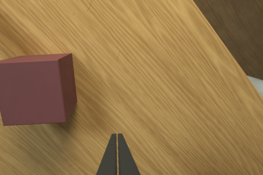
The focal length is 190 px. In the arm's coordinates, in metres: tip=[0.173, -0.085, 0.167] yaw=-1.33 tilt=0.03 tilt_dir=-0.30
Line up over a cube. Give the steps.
Cube: pixel (35, 88)
Where the gripper would land: (114, 85)
Offset right in the picture: about -0.067 m
Offset up in the picture: about 0.015 m
Picture right, in the arm's axes = (cos(yaw), sin(yaw)) = (cos(-1.33), sin(-1.33)) = (0.238, -0.971)
Picture up, in the arm's axes = (-sin(yaw), cos(yaw)) = (0.971, 0.238)
Move = offset right * picture right + offset up * picture up = -0.067 * (0.238, -0.971) + 0.015 * (0.971, 0.238) = (-0.001, 0.069) m
Target = tip + move = (0.173, -0.085) + (-0.001, 0.069) = (0.172, -0.016) m
Length of the move = sqrt((-0.001)^2 + 0.069^2) = 0.069 m
Already lined up (within 0.02 m)? 0.069 >= 0.02, so no
